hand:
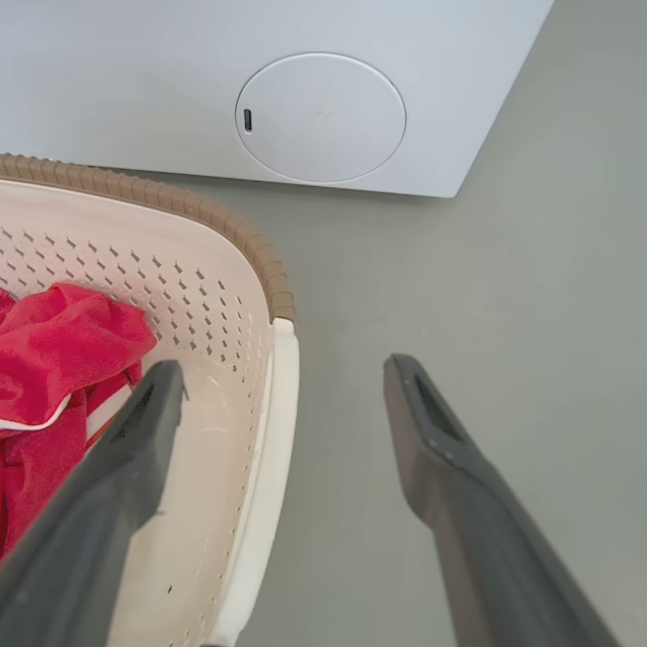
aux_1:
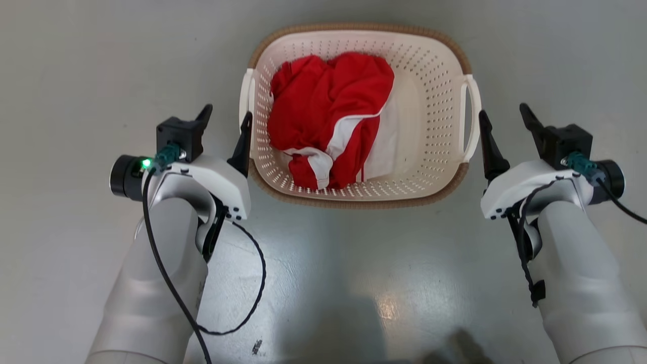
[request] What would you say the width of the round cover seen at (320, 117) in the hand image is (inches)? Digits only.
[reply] 3.9
